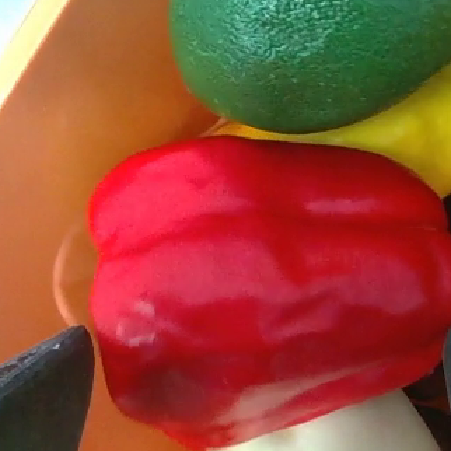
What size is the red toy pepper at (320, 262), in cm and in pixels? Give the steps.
Physical size ≈ 8.5 cm
Edge pixels: (95, 323), (445, 229)
Size in the image = sqrt((445 - 95)^2 + (323 - 229)^2) = 362 px
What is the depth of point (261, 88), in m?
0.134
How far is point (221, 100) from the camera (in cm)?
14.2
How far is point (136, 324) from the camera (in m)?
0.126
